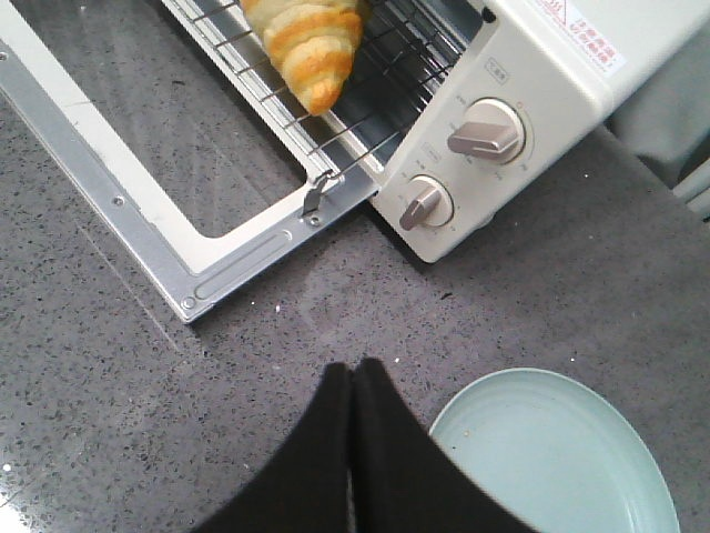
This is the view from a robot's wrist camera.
camera-to-surface at [404, 330] distance: 39.1 centimeters.
3D distance between the surface at [31, 44] and the surface at [404, 330]: 30.5 centimeters.
depth of the surface at [396, 409]: 9.1 centimeters.
